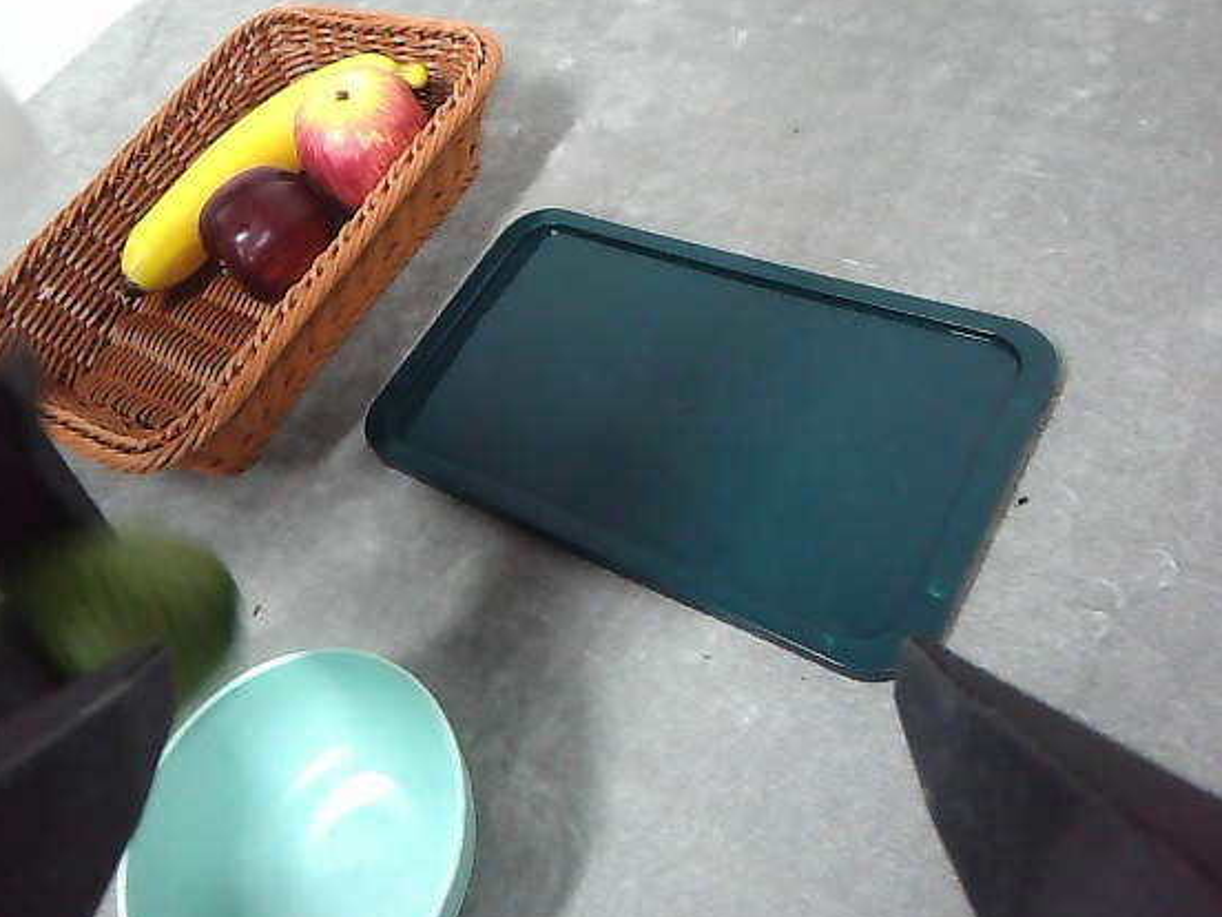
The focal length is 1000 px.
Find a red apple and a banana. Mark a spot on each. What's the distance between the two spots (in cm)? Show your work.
Red apple: pixel (264, 224), depth: about 49.2 cm
Banana: pixel (160, 255), depth: about 53.2 cm
Gap in the image plane: about 6.6 cm
Depth gap = 53.2 - 49.2 = 4.0 cm
Distance = sqrt(gap in the image plane^2 + depth gap^2) = sqrt(6.6^2 + 4.0^2) = 7.7 cm
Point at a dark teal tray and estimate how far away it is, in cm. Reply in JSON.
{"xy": [786, 446], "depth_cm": 40.4}
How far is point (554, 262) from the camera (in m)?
0.504
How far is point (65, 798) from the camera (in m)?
0.099
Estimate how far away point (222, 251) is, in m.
0.501
